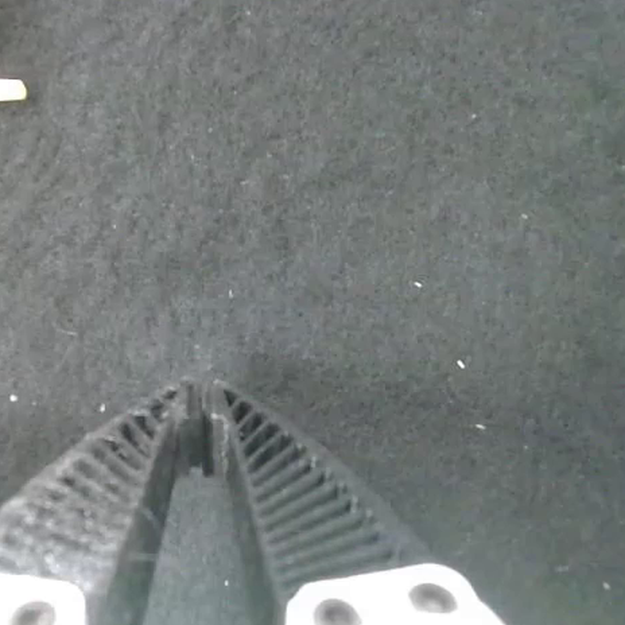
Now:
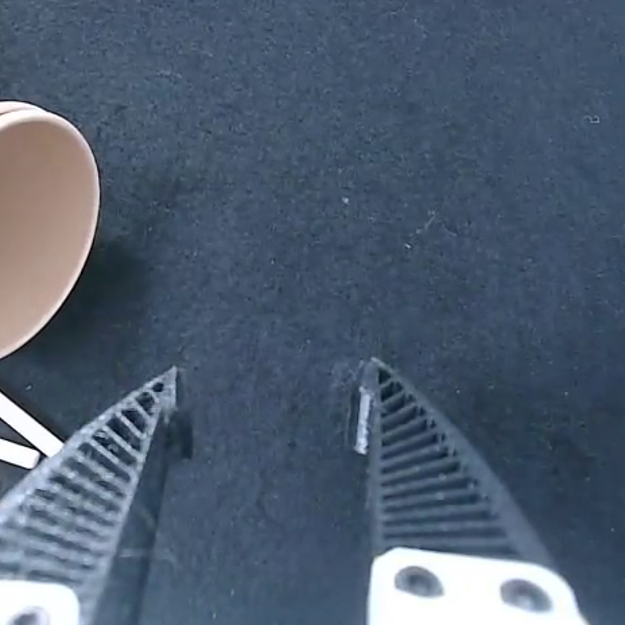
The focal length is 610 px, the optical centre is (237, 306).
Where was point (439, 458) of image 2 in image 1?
on the gripper
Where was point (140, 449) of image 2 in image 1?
on the gripper
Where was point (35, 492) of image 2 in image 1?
on the gripper
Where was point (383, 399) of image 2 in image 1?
on the gripper
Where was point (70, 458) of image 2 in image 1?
on the gripper
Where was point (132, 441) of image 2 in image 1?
on the gripper
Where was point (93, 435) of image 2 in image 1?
on the gripper
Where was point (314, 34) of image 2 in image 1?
out of view
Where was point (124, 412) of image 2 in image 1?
on the gripper
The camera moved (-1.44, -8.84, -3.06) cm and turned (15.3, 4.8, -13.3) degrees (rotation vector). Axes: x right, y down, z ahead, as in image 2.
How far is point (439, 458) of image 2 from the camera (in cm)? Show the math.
Same point in image 1: it moves with the camera, so can't triangulate
Estimated depth ≈ 10.2 cm
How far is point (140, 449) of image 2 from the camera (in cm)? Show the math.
Same point in image 1: it moves with the camera, so can't triangulate
Estimated depth ≈ 10.8 cm
